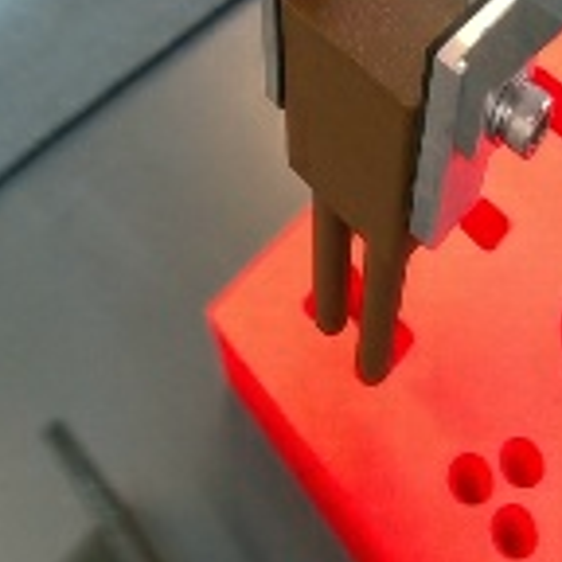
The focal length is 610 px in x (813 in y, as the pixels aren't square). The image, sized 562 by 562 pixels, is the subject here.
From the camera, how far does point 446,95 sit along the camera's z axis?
0.349ft

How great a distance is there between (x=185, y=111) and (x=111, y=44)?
5.6cm

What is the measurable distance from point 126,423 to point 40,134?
15.1 cm

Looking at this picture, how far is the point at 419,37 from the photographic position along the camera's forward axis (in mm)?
122

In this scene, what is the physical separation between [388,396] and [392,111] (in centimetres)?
13.6

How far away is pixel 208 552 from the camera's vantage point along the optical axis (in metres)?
0.27

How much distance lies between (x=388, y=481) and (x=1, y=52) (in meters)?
0.28

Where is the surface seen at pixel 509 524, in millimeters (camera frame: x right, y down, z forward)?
(85, 68, 223)

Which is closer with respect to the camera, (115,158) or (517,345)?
(517,345)

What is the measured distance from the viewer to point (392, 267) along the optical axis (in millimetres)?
150

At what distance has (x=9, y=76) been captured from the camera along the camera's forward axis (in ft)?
1.18

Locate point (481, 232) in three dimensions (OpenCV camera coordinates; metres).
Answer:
(0.096, -0.017, 0.285)

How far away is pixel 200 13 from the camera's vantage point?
0.40 metres

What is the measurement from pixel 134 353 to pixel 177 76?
147 millimetres

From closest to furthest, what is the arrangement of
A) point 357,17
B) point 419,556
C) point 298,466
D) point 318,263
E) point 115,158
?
point 357,17 → point 318,263 → point 419,556 → point 298,466 → point 115,158

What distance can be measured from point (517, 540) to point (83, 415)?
0.20 m

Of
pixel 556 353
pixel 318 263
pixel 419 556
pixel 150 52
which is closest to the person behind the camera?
pixel 318 263

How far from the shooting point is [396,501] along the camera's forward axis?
221mm

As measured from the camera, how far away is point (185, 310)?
321 millimetres

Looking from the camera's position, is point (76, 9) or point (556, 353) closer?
point (556, 353)

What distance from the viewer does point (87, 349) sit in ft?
1.04

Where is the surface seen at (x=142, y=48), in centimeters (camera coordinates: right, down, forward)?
(-8.7, -11.0, 38.9)

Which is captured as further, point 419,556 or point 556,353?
point 556,353
